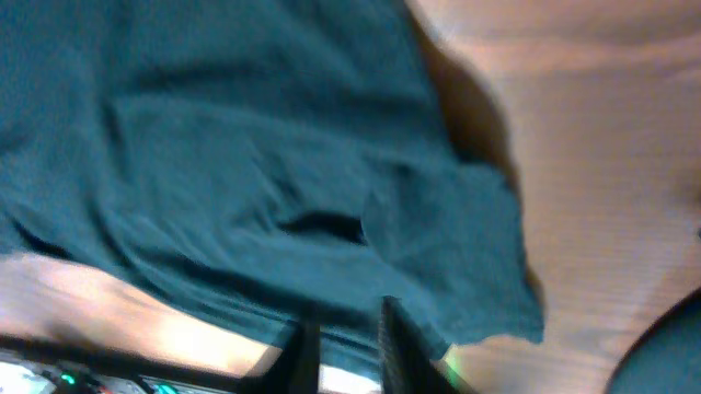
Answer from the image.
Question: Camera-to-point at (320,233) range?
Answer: 238 mm

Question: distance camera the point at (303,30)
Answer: 155 mm

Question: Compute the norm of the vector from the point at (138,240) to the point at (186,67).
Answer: 175 mm

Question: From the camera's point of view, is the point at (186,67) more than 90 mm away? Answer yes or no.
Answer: Yes

